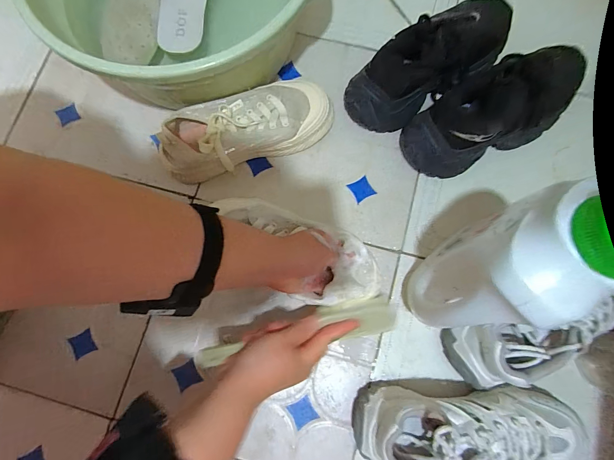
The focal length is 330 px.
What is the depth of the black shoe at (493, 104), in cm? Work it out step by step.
Edge pixels: (406, 161), (585, 61)
Actual size across the line of sight ≈ 26.6 cm
Size in pixels = sqrt((585 - 406)^2 + (161 - 61)^2) = 205 px
Distance = focal length * actual size / size in pixels = 330 * 26.6 / 205 = 42.8 cm
